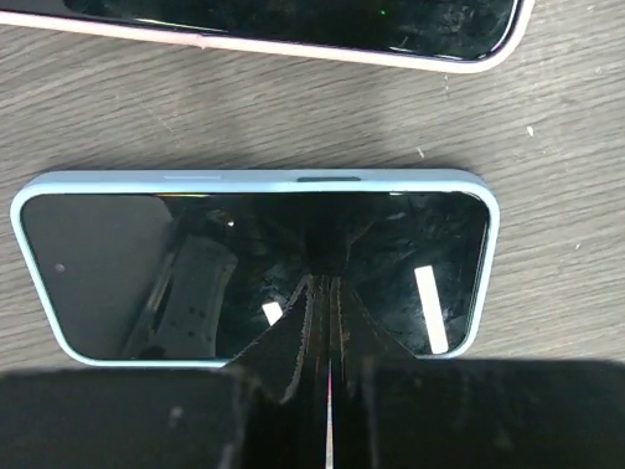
1. how far away is pixel (x=494, y=300) from the camera in this shot
Answer in meters. Answer in JSON.
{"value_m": 0.180}
2. Report the depth value at pixel (x=21, y=170). Answer in meters. Answer in JSON.
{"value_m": 0.157}
3. What depth does the camera see pixel (x=21, y=76) at in meters? Answer in JSON.
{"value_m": 0.142}
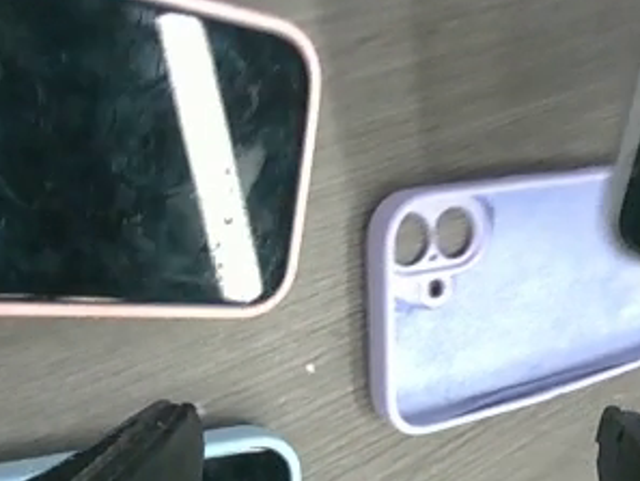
4. how far away is pixel (x=628, y=14) from the camera in this shot
Answer in meters. Answer in JSON.
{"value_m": 0.296}
5. Report the depth value at pixel (x=246, y=160). Answer in meters. Answer in JSON.
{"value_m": 0.216}
6. What depth does the camera see pixel (x=263, y=236) at in meters? Answer in JSON.
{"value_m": 0.221}
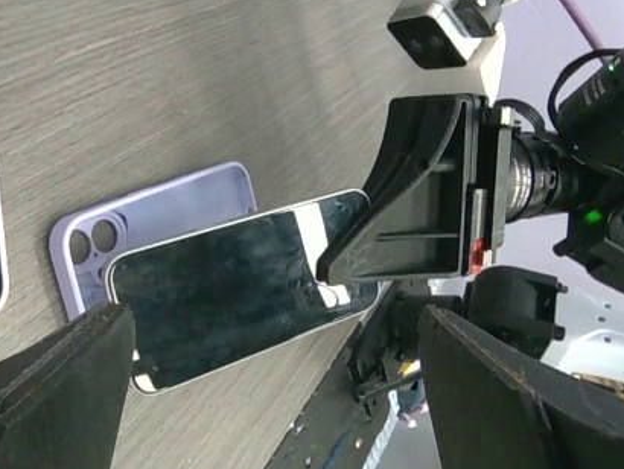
7. how far away is pixel (x=582, y=206) from the camera in this shot
Answer in meters. Answer in JSON.
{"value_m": 0.395}
8. Report the depth value at pixel (x=61, y=206). Answer in meters. Answer in JSON.
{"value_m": 0.269}
9. What depth does the camera see pixel (x=222, y=431) at in meters? Answer in JSON.
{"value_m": 0.361}
